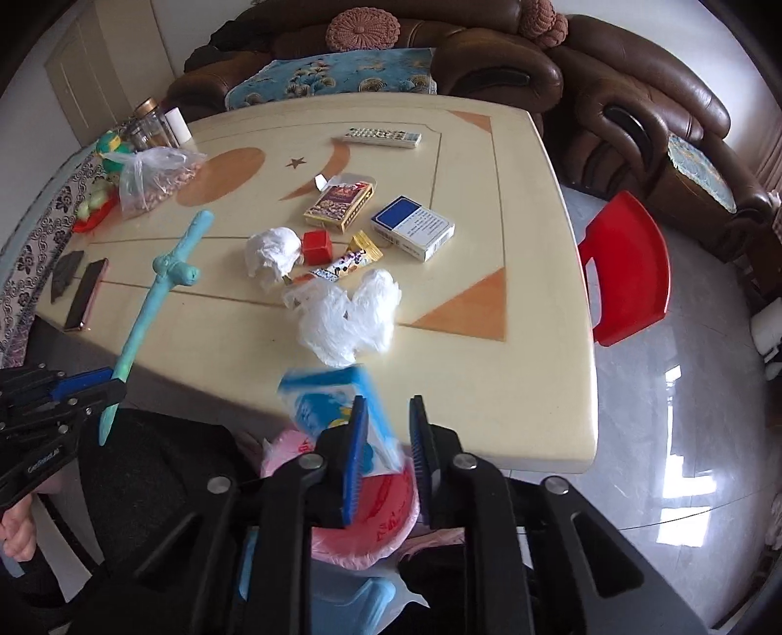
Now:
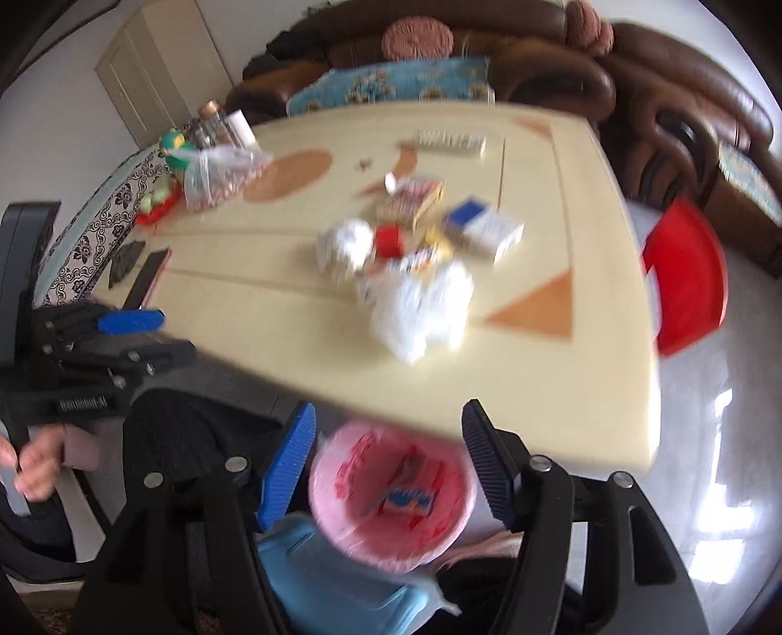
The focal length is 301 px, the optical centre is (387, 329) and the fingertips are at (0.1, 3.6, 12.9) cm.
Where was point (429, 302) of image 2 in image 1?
[355, 309]
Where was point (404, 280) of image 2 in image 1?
[330, 288]
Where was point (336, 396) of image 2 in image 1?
[269, 407]
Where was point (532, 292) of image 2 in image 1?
[465, 294]
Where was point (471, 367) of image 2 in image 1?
[403, 371]
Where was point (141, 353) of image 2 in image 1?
[79, 397]
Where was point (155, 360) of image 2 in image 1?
[92, 402]
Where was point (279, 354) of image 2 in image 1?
[214, 367]
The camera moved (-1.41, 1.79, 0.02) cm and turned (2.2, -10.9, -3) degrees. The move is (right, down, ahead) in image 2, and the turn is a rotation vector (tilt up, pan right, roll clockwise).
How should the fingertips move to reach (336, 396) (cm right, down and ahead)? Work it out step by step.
Same point in image 1: (269, 407)
Lens distortion: too large to triangulate
Estimated depth ≈ 29.6 cm
Right of the camera ≈ -5.2 cm
Down from the camera ≈ 6.7 cm
From the fingertips = (right, down, depth) − fingertips = (-5.2, 6.7, 29.6) − (0.1, 3.6, 12.9) = (-5.3, 3.1, 16.7) cm
Is that point where the fingertips would close? no
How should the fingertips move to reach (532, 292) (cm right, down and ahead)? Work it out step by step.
Same point in image 1: (465, 294)
Lens distortion: too large to triangulate
Estimated depth ≈ 30.7 cm
Right of the camera ≈ 16.3 cm
Down from the camera ≈ -4.2 cm
From the fingertips = (right, down, depth) − fingertips = (16.3, -4.2, 30.7) − (0.1, 3.6, 12.9) = (16.2, -7.8, 17.8) cm
Is that point where the fingertips would close? no
